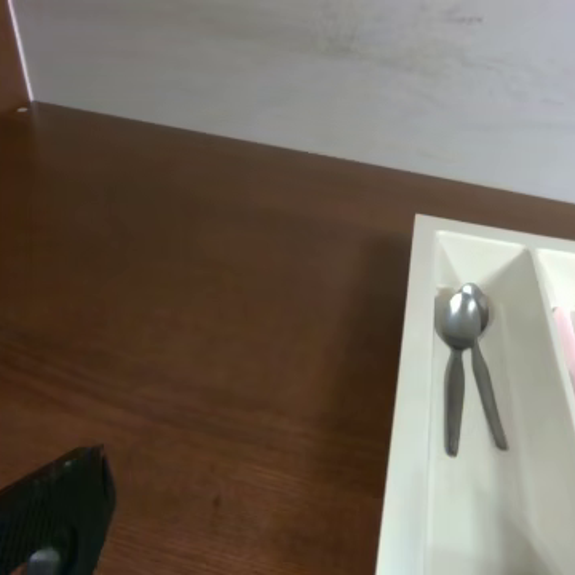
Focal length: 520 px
### Robot self-check: advance 400 millimetres in gripper direction; still short of the metal utensil near (x=481, y=374)?
No

### sideways offset the metal utensil near (x=481, y=374) vs gripper
Tell me briefly.
About 81 millimetres right.

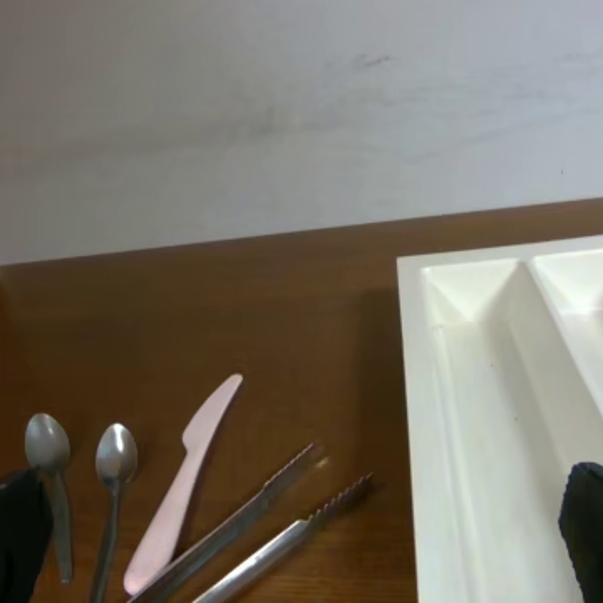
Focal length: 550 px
### Robot self-check: advance 100 millimetres in gripper direction; still short of the spoon near (x=46, y=436)?
Yes

### sideways offset the spoon near (x=46, y=436) vs gripper
Tell me briefly.
About 177 millimetres left.

